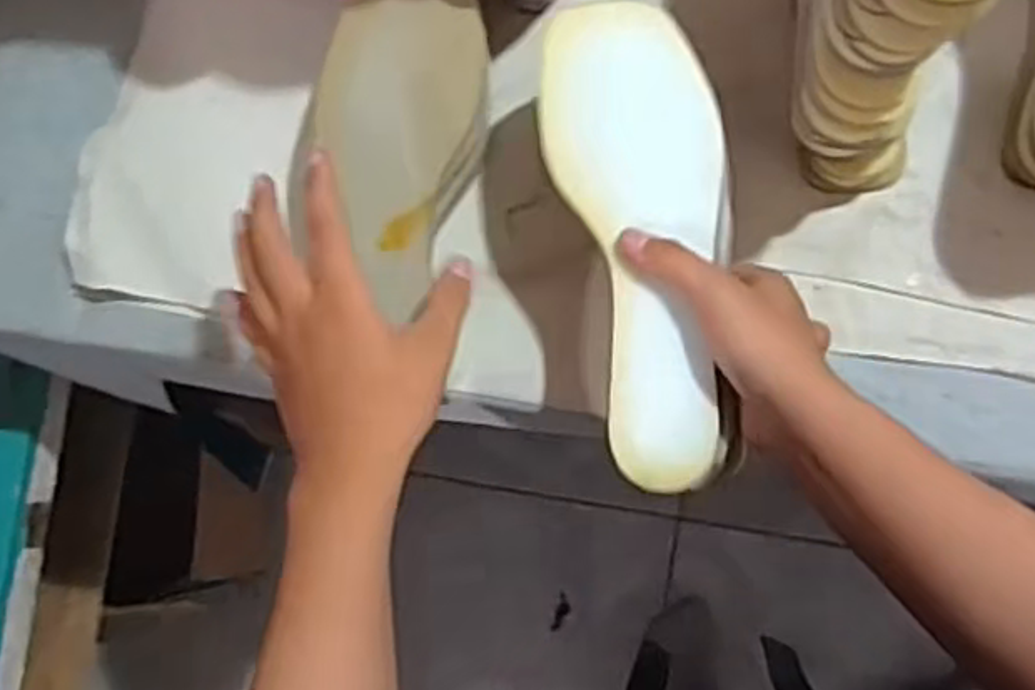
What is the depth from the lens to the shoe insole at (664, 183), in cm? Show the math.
Edge pixels: (602, 3), (698, 491)
Actual size across the view: about 23.5 cm
Size in the image = sqrt((698 - 602)^2 + (491 - 3)^2) = 497 px
Focal length: about 1080 px
Depth = focal length * actual size / size in the image = 1080 * 23.5 / 497 = 51.1 cm
